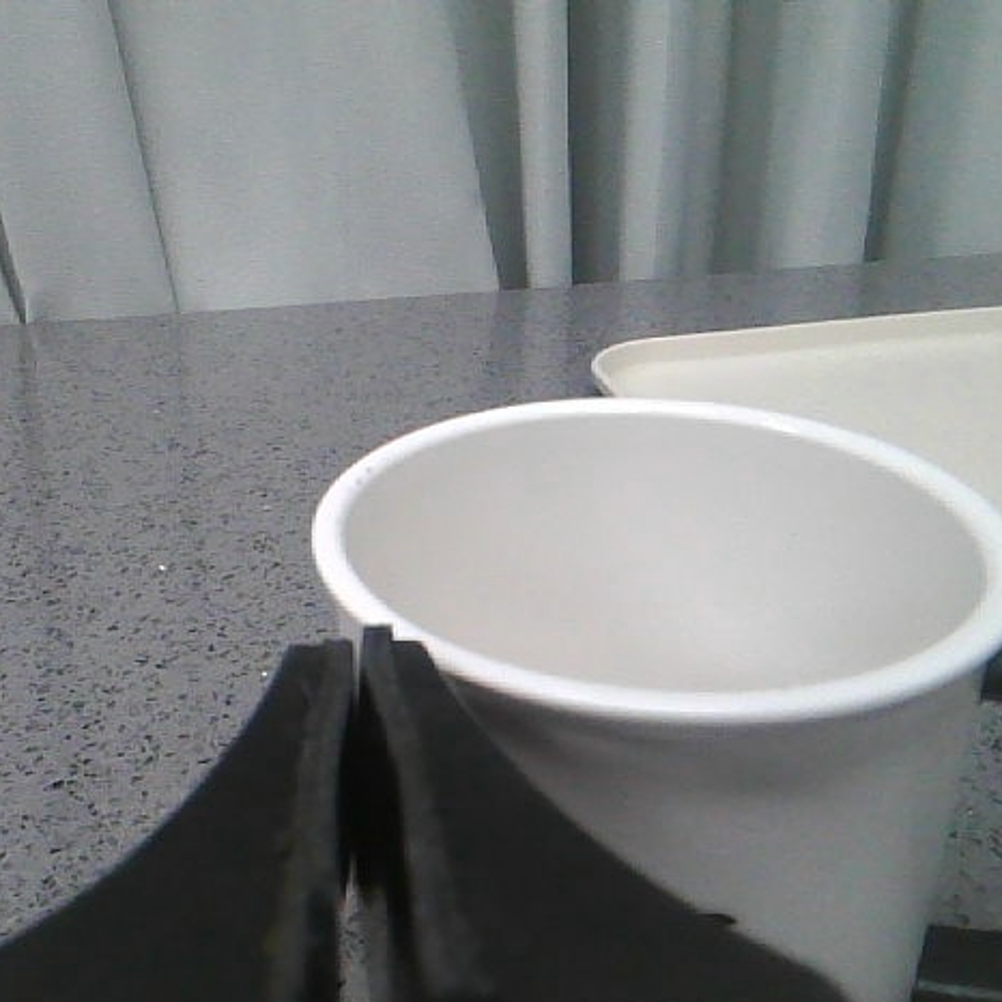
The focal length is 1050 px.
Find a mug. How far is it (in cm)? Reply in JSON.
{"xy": [723, 622], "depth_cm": 18.1}
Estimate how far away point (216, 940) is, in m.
0.062
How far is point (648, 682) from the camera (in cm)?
18.6
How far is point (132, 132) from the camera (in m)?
0.569
